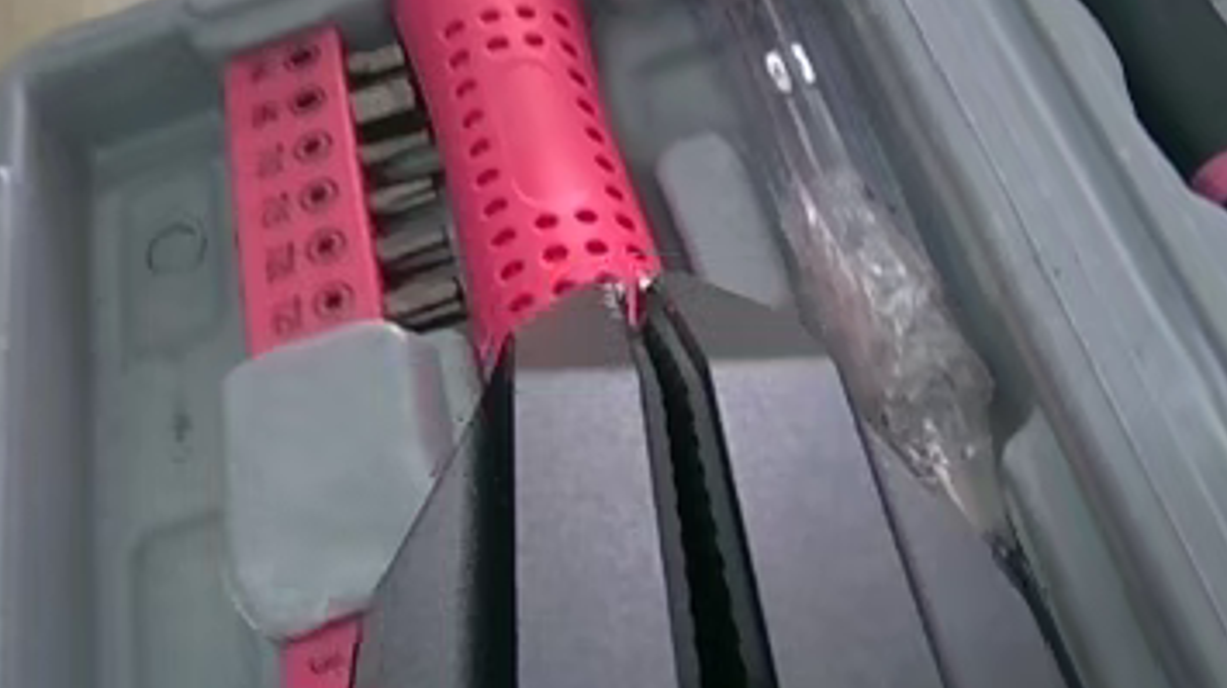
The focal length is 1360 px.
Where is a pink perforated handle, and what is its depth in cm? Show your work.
Location: (489, 19)
Endpoints: (443, 161), (605, 115)
Apparent span = sqrt((605 - 443)^2 + (161 - 115)^2) = 168 px
Actual span ≈ 1.9 cm
Depth = focal length * actual span / apparent span = 1360 * 1.9 / 168 = 15.4 cm
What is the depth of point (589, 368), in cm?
7.7
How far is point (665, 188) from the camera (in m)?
0.155
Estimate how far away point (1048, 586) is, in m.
0.118
